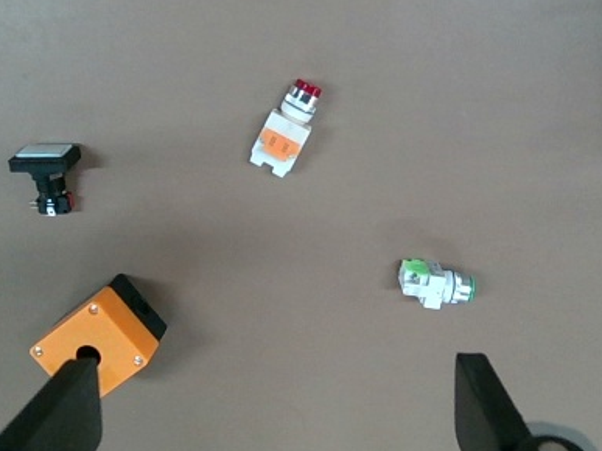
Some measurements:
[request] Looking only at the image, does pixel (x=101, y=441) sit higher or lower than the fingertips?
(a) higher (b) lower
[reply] (b) lower
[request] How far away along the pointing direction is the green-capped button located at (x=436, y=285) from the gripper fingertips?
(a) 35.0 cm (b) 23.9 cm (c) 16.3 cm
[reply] (a) 35.0 cm
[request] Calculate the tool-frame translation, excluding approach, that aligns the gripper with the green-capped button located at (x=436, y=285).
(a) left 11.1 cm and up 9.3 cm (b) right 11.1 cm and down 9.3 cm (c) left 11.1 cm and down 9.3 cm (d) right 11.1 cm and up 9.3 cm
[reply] (b) right 11.1 cm and down 9.3 cm
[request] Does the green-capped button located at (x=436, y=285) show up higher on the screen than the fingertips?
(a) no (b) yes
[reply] (b) yes
